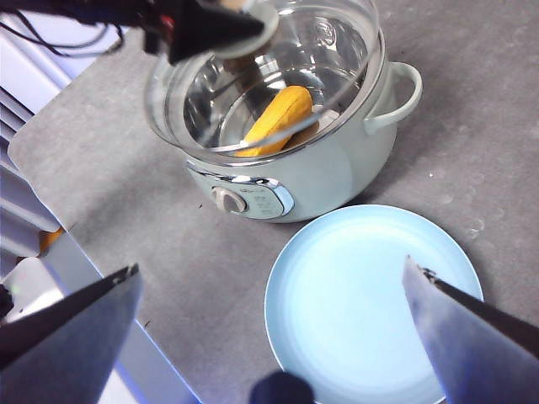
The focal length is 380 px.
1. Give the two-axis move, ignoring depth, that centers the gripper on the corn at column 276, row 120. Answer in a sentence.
Move the gripper 1mm to the right and 3mm up.
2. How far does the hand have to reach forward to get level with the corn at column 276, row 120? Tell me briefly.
311mm ahead.
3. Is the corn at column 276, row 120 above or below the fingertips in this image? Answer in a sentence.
The corn at column 276, row 120 appears above the fingertips in the image.
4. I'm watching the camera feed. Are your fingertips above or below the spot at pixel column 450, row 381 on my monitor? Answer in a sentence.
In the photo, the fingertips are above the spot at pixel column 450, row 381.
